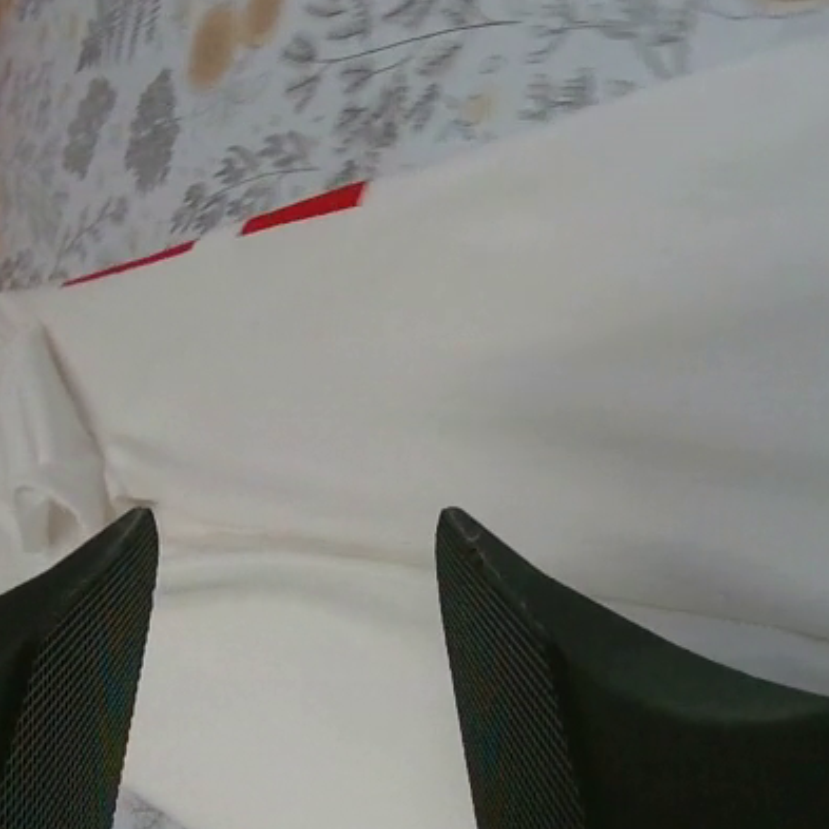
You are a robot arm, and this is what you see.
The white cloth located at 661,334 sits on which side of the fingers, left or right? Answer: Hmm, right.
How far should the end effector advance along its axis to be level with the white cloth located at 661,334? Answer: The white cloth located at 661,334 is 58 millimeters ahead.
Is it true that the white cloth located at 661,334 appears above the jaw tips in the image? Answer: Yes.
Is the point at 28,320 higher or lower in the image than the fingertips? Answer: In the image, the point at 28,320 appears higher than the fingertips.
